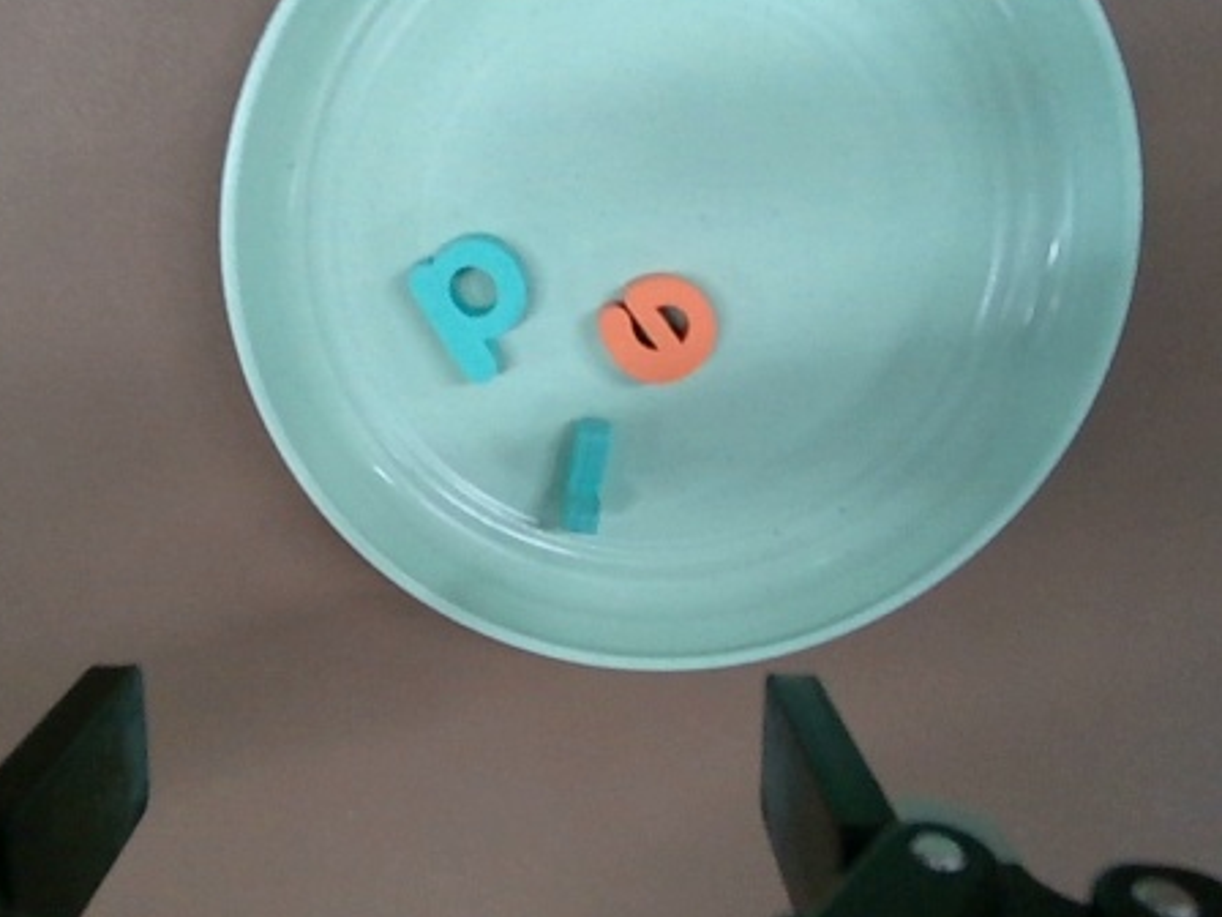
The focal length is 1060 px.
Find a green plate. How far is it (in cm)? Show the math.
Pixel: (827, 64)
Endpoints: (264, 421), (1098, 4)
Span in the image = √((1098 - 264)² + (421 - 4)²) = 932 px
Real span ≈ 19.6 cm
Distance from the camera = focal length × real span / span in the image = 1060 × 19.6 / 932 = 22.3 cm
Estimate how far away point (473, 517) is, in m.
0.26
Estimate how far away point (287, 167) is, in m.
0.23
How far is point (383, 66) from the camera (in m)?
0.23
